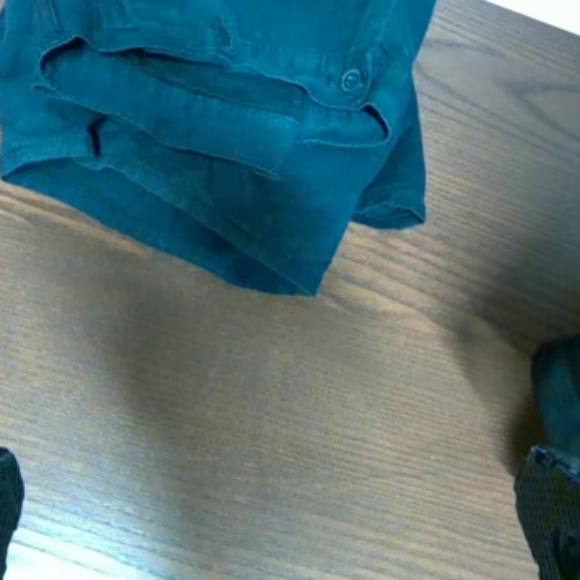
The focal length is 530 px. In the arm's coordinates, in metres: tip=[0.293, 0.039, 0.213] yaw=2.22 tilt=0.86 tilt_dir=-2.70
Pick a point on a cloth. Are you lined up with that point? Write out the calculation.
Cloth: pixel (208, 117)
Spot straight below the gripper: (175, 490)
Offset right in the picture ~ 0.000 m
Offset up in the picture ~ 0.215 m
Picture right, in the arm's axes = (cos(yaw), sin(yaw)) = (cos(2.22), sin(2.22)) = (-0.605, 0.797)
Picture up, in the arm's axes = (-sin(yaw), cos(yaw)) = (-0.797, -0.605)
Move = offset right * picture right + offset up * picture up = 0.000 * (-0.605, 0.797) + 0.215 * (-0.797, -0.605) = (-0.171, -0.130) m
Goal = tip + move = (0.293, 0.039) + (-0.171, -0.130) = (0.122, -0.091) m
Distance to move = sqrt((-0.171)**2 + (-0.130)**2) = 0.215 m
Lined up (within 0.02 m)? 0.215 >= 0.02, so no
